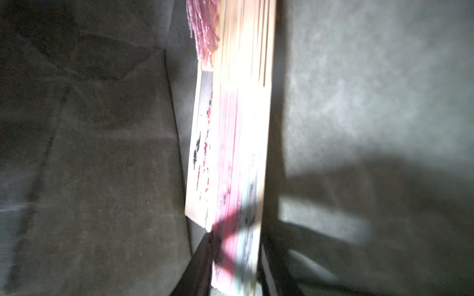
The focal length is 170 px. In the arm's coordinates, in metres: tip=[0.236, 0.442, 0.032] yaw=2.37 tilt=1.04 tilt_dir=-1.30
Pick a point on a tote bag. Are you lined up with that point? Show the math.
Tote bag: at (77, 153)
Where the gripper would land, going straight down: (236, 241)
Gap right in the picture ≈ -0.078 m
Gap up in the picture ≈ 0.046 m
Picture right, in the arm's axes = (cos(yaw), sin(yaw)) = (cos(2.37), sin(2.37)) = (-0.717, 0.697)
Picture up, in the arm's axes = (-sin(yaw), cos(yaw)) = (-0.697, -0.717)
Move = gap right × picture right + gap up × picture up = -0.078 × (-0.717, 0.697) + 0.046 × (-0.697, -0.717) = (0.024, -0.087) m
Goal = tip + move = (0.236, 0.442) + (0.024, -0.087) = (0.260, 0.355) m
Length of the move = √(0.024² + (-0.087)²) = 0.090 m
Lined up (within 0.02 m)? 0.090 ≥ 0.02, so no
